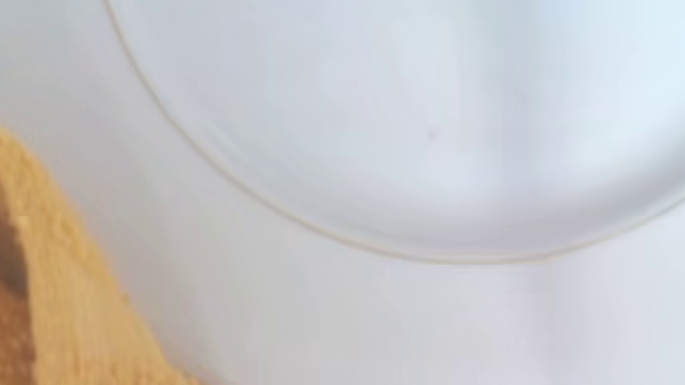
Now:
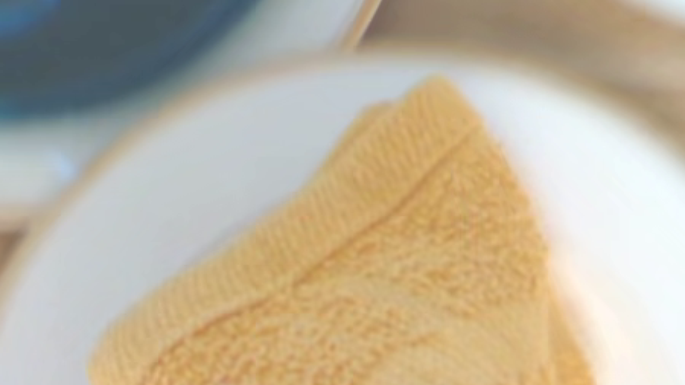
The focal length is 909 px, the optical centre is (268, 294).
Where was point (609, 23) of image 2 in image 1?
out of view
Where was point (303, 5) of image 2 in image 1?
out of view
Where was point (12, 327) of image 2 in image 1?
out of view
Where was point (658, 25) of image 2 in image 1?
out of view
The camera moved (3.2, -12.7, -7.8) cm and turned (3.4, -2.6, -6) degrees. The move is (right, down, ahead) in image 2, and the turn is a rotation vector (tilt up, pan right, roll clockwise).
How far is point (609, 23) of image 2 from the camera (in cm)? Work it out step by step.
Same point in image 1: out of view, so can't triangulate
Depth ≈ 30.5 cm
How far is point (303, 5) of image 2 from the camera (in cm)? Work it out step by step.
Same point in image 1: out of view, so can't triangulate
Depth ≈ 30.2 cm
